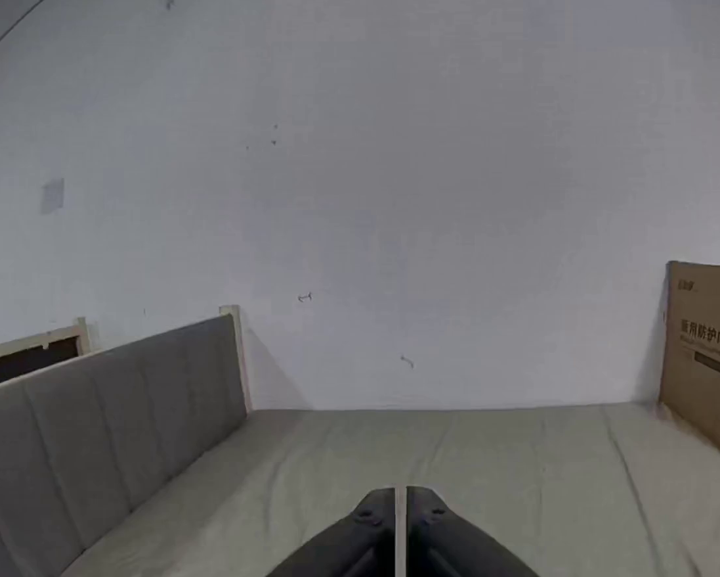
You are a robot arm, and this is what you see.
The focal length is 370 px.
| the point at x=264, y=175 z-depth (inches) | 49 |
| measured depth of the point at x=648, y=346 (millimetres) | 1015 |
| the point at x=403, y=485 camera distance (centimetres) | 73 |
